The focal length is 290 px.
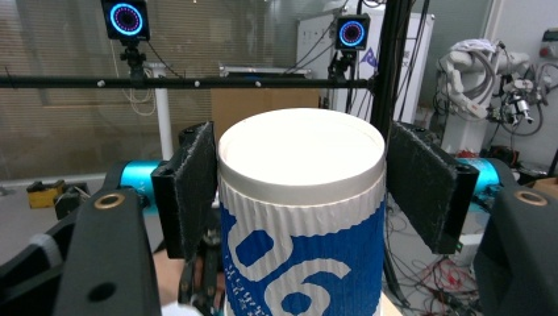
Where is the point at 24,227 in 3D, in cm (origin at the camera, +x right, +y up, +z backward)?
(-160.3, -43.9, -178.6)

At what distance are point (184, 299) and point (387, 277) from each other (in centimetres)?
138.3

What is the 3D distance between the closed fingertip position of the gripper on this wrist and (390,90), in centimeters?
130.1

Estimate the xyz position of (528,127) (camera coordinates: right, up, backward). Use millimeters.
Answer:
(2337, 284, -2662)

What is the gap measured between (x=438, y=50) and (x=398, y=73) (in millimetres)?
1939

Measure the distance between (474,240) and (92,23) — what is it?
2.77 metres

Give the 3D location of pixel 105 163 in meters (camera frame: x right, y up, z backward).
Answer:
(-1.519, -0.058, -2.494)

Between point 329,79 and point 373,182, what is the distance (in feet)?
4.10

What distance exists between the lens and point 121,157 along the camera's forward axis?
2.52 m

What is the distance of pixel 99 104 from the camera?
231.3cm

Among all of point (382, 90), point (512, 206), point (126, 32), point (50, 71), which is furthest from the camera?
point (50, 71)

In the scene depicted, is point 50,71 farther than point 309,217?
Yes

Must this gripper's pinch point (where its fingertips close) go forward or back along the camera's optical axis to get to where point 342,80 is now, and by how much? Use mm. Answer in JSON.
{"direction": "forward", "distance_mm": 1165}

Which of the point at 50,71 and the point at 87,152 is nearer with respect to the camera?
the point at 50,71

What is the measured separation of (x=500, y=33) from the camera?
2.66 metres

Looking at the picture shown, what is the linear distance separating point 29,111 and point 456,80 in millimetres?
3370

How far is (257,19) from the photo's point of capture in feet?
7.41

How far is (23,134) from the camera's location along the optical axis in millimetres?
2213

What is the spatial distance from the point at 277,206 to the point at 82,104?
2.73 meters

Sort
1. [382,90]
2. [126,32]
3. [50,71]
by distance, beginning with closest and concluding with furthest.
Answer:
1. [126,32]
2. [382,90]
3. [50,71]

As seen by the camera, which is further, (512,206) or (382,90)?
(382,90)

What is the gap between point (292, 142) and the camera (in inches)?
3.94

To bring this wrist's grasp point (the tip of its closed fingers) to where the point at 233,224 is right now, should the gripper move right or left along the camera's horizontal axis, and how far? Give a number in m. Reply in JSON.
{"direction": "left", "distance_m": 0.023}

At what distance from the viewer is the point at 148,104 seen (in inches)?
95.19

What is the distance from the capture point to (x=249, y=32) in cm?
227.5

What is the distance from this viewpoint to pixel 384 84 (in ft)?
4.21

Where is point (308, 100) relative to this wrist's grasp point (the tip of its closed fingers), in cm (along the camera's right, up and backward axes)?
(19.3, 39.5, -185.7)
